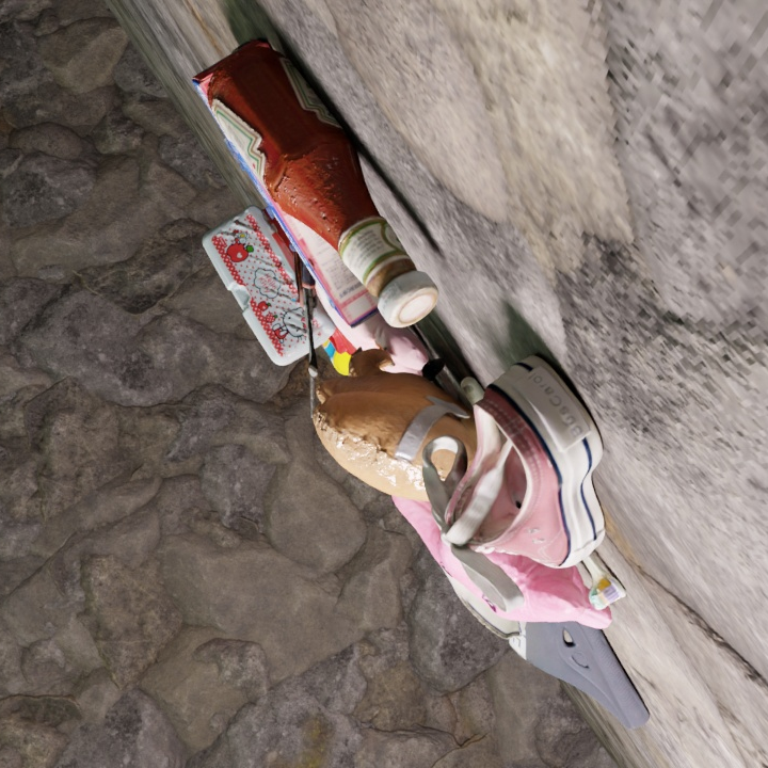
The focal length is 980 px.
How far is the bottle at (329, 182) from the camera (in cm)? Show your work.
Edges: (234, 49), (412, 325)
Real size across the line of sight ~ 19.6 cm
Size in the image = sqrt((412 - 234)**2 + (325 - 49)**2) = 328 px
Depth = focal length * real size / size in the image = 980 * 19.6 / 328 = 58.6 cm
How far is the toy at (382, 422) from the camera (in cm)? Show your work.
Edges: (315, 387), (428, 500)
Real size across the line of sight ~ 12.4 cm
Size in the image = sqrt((428 - 315)**2 + (500 - 387)**2) = 160 px
Depth = focal length * real size / size in the image = 980 * 12.4 / 160 = 76.0 cm
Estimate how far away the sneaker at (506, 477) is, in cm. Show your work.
Edges: (539, 356), (540, 565)
Real size across the line of sight ~ 11.8 cm
Size in the image = sqrt((540 - 539)**2 + (565 - 356)**2) = 209 px
Depth = focal length * real size / size in the image = 980 * 11.8 / 209 = 55.3 cm
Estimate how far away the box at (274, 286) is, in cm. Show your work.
Edges: (228, 219), (306, 354)
Real size across the line of sight ~ 17.9 cm
Size in the image = sqrt((306 - 228)**2 + (354 - 219)**2) = 156 px
Depth = focal length * real size / size in the image = 980 * 17.9 / 156 = 112.4 cm
